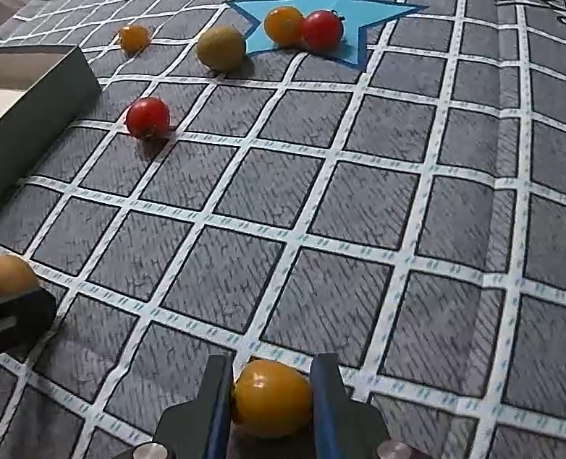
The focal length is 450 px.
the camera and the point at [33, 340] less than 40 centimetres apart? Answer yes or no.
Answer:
Yes
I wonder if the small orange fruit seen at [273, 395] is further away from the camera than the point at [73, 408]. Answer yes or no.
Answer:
No
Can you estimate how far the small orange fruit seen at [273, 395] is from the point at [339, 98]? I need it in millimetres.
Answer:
Roughly 142 millimetres
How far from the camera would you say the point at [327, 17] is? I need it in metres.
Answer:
Roughly 0.218 metres
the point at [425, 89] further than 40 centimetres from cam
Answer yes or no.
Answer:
No
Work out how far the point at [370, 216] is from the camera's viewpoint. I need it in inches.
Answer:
Roughly 6.3 inches
